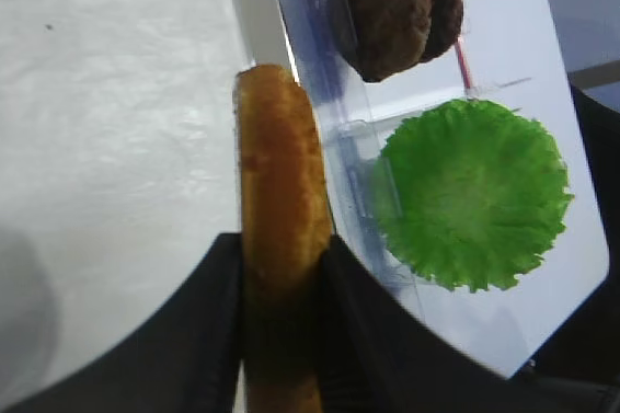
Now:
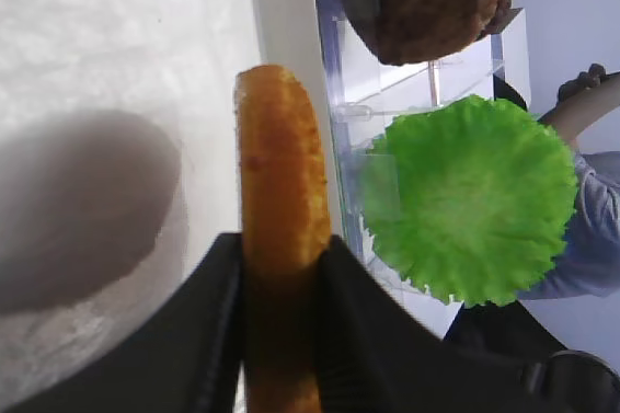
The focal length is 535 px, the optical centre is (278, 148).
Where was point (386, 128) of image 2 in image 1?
[385, 139]
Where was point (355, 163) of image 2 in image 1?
[364, 172]
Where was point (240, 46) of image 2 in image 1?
[232, 74]
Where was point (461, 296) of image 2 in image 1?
[465, 283]
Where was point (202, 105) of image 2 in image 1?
[198, 114]
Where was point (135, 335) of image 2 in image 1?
on the gripper
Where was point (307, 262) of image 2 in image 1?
moved
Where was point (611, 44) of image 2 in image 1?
out of view
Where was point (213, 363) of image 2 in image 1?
on the gripper
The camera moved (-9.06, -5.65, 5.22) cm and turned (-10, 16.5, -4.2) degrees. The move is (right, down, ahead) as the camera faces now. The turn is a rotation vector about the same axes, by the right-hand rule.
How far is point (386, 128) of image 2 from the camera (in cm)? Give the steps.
Match in image 1: (385, 139)
Lens distortion: small
Without the rotation = (385, 139) rotated by (10, -16.5, 4.2) degrees = (233, 47)
Disparity in x = 233 − 386 = -153 px
Pixels from centre = 233 − 278 = -45 px
Depth = (focal length × move right − pixels from centre × move ahead) / disparity = (535 × (-9.06) − (-45) × 5.22) / (-153) = (-4847.1 − (-234.9)) / (-153) = -4612.2 / (-153) = 30.1 cm
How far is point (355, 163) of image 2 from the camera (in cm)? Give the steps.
Match in image 1: (364, 172)
Lens distortion: small
Without the rotation = (364, 172) rotated by (10, -16.5, 4.2) degrees = (210, 78)
Disparity in x = 210 − 355 = -145 px
Pixels from centre = 210 − 278 = -68 px
Depth = (focal length × move right − pixels from centre × move ahead) / disparity = (535 × (-9.06) − (-68) × 5.22) / (-145) = (-4847.1 − (-354.96)) / (-145) = -4492.14 / (-145) = 31.0 cm
